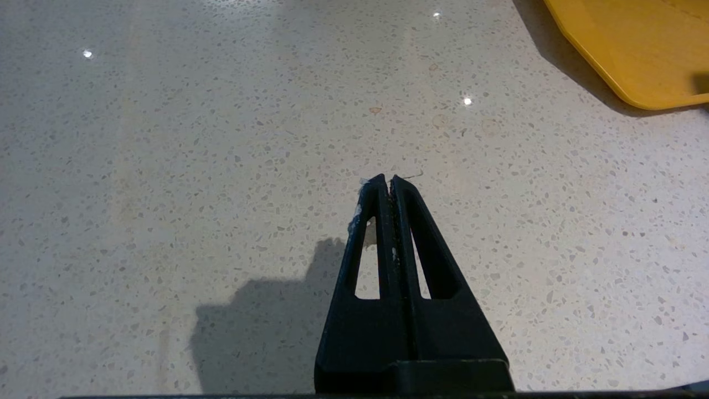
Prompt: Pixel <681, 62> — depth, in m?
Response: Roughly 0.283 m from the viewpoint.

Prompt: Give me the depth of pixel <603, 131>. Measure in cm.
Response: Roughly 25.8 cm from the viewpoint.

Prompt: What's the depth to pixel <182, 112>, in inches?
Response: Pixel <182, 112> sits about 10.3 in away.

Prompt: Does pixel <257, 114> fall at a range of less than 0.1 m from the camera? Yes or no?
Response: No.

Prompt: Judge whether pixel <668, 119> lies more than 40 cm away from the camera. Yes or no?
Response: No.

